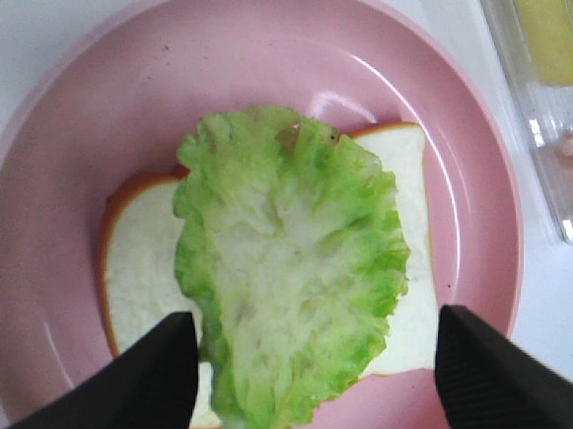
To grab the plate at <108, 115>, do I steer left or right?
Left.
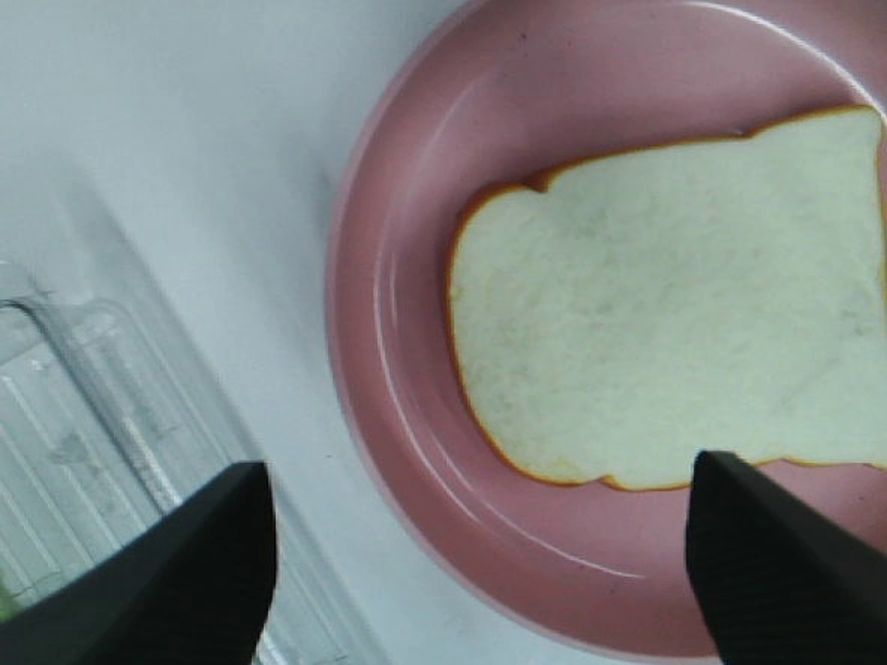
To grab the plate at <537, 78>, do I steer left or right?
Right.
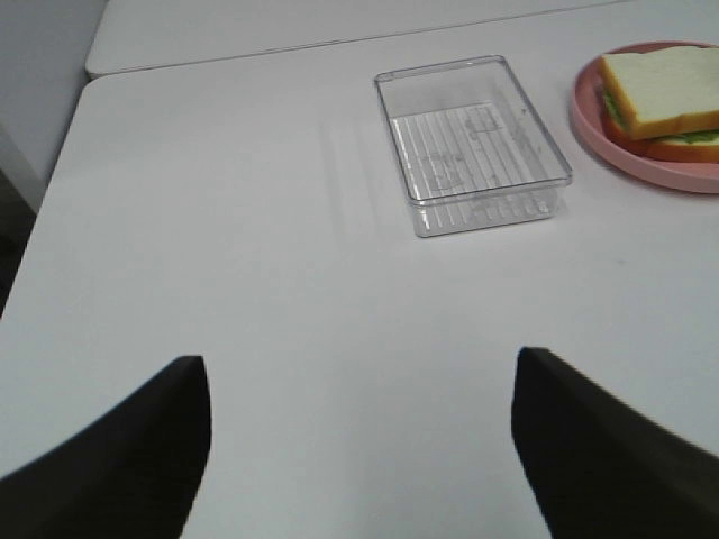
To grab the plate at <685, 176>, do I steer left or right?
Right.
